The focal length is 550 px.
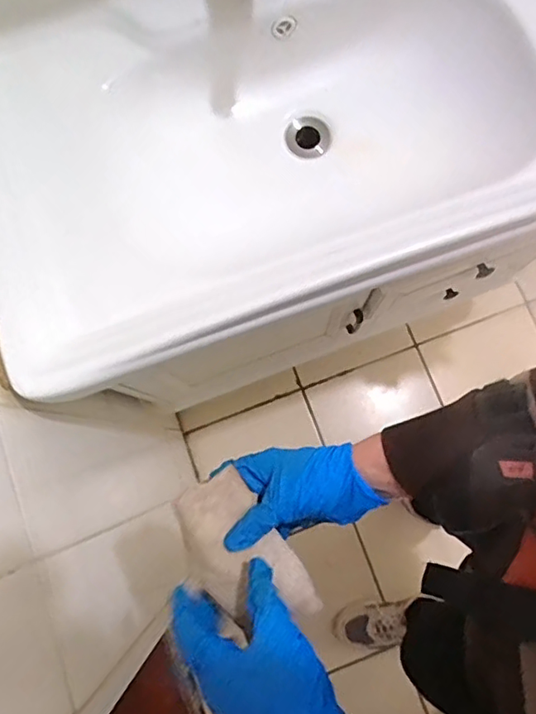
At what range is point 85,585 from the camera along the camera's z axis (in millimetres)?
579

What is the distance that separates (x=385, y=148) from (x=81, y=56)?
1.319ft

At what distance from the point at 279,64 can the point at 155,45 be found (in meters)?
0.16

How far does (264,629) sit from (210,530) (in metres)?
0.08

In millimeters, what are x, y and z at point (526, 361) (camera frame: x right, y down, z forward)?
(685, 12, 1410)

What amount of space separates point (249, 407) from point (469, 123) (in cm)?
89.2

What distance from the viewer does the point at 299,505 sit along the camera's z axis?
427 mm

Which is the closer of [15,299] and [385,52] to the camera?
[15,299]

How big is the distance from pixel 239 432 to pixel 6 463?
0.92 meters

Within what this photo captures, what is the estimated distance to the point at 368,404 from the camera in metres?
1.41

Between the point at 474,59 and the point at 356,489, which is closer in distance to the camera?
the point at 356,489

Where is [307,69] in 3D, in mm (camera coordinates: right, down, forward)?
(53, -379, 709)

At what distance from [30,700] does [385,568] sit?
1001 millimetres

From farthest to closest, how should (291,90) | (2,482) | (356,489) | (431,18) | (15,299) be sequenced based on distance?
(291,90) → (431,18) → (15,299) → (2,482) → (356,489)

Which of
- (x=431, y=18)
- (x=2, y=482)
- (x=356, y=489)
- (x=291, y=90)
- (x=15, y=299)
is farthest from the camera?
(x=291, y=90)

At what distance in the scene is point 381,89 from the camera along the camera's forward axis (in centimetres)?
71.1

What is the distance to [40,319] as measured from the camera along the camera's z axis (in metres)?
0.58

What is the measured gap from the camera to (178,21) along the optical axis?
0.63 metres

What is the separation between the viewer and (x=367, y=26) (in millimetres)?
663

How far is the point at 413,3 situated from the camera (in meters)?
0.64

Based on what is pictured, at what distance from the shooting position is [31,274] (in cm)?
60.0

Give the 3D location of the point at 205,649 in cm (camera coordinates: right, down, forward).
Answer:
(-4.3, 20.8, 39.8)
